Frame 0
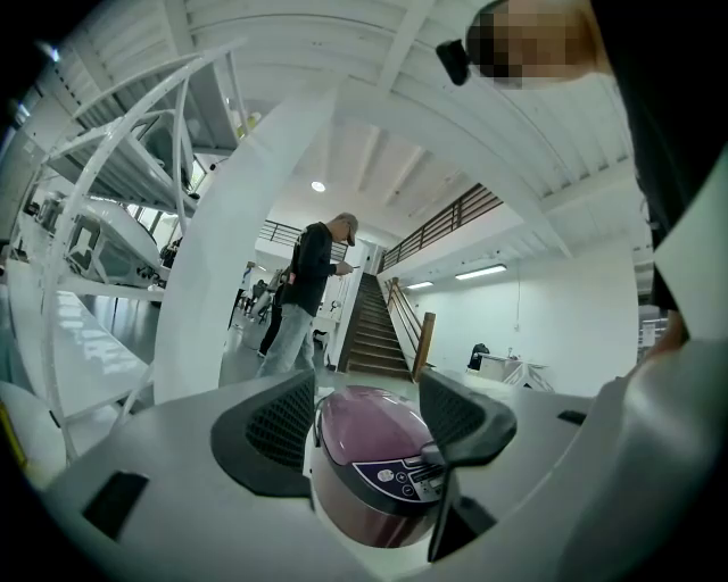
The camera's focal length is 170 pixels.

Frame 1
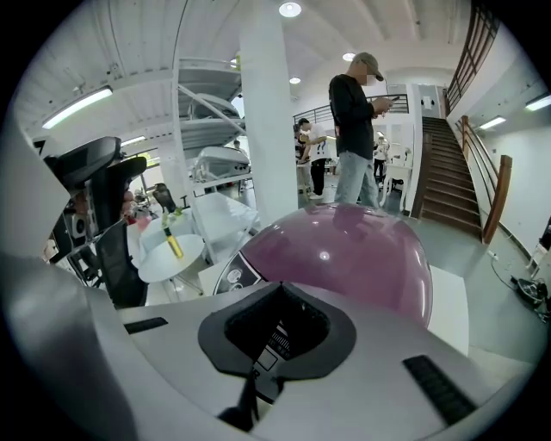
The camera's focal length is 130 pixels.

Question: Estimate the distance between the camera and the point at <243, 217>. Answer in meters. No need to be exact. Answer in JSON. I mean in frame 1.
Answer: {"result_m": 1.2}

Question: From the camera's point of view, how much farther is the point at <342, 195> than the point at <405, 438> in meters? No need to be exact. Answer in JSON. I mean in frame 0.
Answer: {"result_m": 6.2}

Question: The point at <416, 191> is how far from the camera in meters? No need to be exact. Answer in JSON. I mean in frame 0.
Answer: {"result_m": 5.8}

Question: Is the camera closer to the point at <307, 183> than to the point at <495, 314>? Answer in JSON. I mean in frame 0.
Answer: {"result": false}

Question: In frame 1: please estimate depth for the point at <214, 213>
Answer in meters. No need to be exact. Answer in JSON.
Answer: {"result_m": 1.4}

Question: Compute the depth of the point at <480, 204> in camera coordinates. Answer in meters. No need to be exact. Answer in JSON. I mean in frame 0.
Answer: {"result_m": 2.6}

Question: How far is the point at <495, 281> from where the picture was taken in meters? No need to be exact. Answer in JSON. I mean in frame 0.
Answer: {"result_m": 3.1}

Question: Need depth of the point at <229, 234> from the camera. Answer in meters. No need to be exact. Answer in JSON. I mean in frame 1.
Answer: {"result_m": 1.0}

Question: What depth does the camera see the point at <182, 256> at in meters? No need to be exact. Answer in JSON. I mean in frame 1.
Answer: {"result_m": 0.7}

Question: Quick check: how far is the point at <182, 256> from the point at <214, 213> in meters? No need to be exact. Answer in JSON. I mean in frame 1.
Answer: {"result_m": 0.9}

